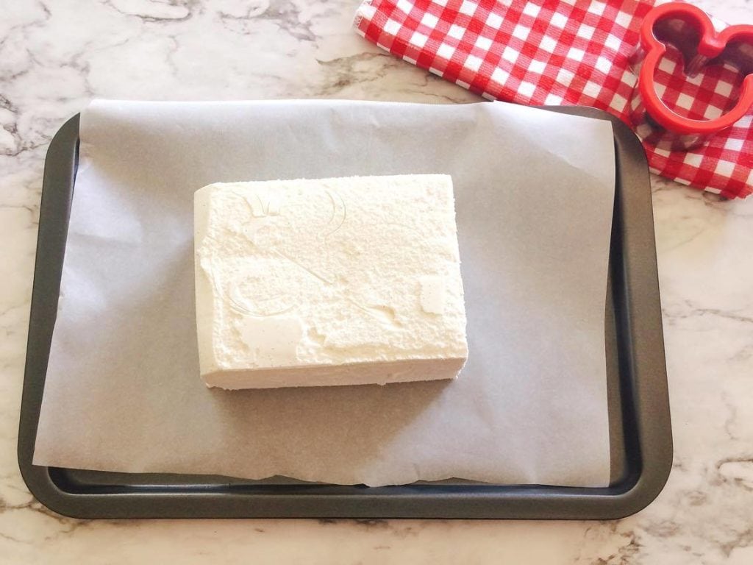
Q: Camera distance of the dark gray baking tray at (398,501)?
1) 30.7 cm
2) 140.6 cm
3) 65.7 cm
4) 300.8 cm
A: 3
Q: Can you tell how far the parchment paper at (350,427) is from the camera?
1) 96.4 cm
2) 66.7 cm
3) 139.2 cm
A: 2
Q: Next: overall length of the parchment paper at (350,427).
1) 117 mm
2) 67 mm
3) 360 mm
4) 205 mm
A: 3
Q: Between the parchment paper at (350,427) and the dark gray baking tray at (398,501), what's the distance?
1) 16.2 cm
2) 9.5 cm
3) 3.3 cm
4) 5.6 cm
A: 4
